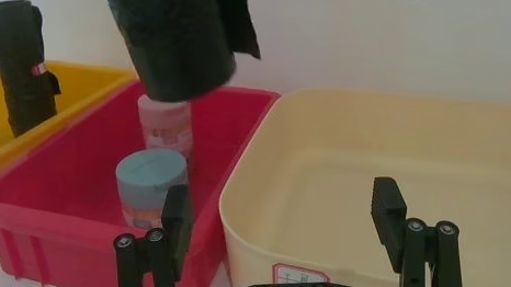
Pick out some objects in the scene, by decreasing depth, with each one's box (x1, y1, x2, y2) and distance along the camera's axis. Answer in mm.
- pink jar: [137, 95, 193, 159]; 395 mm
- jar with grey lid: [116, 149, 188, 230]; 293 mm

